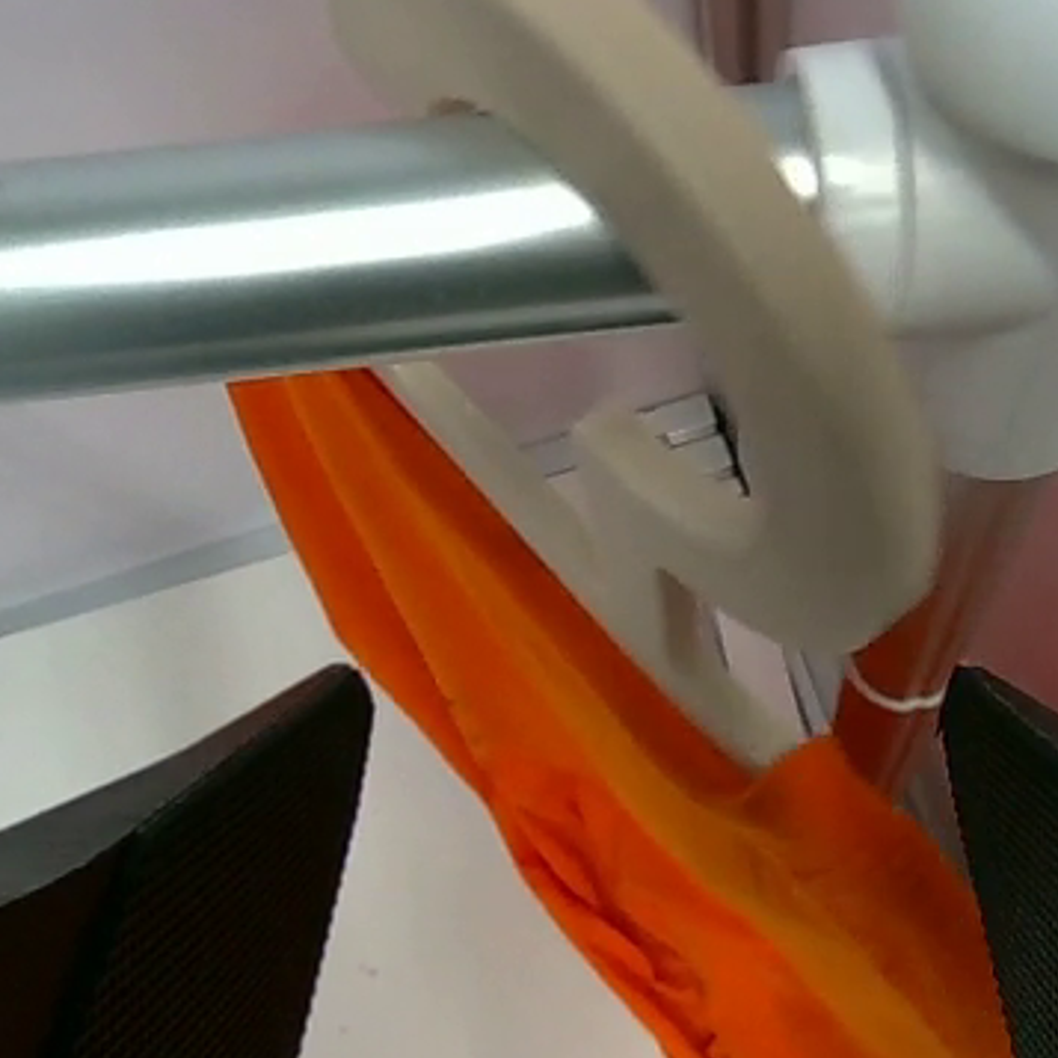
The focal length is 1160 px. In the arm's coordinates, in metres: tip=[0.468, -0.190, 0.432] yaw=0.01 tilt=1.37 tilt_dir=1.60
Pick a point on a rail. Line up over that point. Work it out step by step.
Rail: at (152, 274)
Where the gripper would land: (745, 1008)
Gap right in the image ~ -0.035 m
Gap up in the image ~ 0.008 m
Image right, in the arm's axes = (cos(yaw), sin(yaw)) = (cos(0.01), sin(0.01)) = (1.000, 0.010)
Image up, in the arm's axes = (-sin(yaw), cos(yaw)) = (-0.010, 1.000)
Move = gap right * image right + gap up * image up = -0.035 * (1.000, 0.010) + 0.008 * (-0.010, 1.000) = (-0.035, 0.008) m
New position = tip + move = (0.468, -0.190) + (-0.035, 0.008) = (0.433, -0.182) m
Distance to move = sqrt((-0.035)**2 + 0.008**2) = 0.036 m
Already lined up (within 0.02 m)? 0.036 >= 0.02, so no
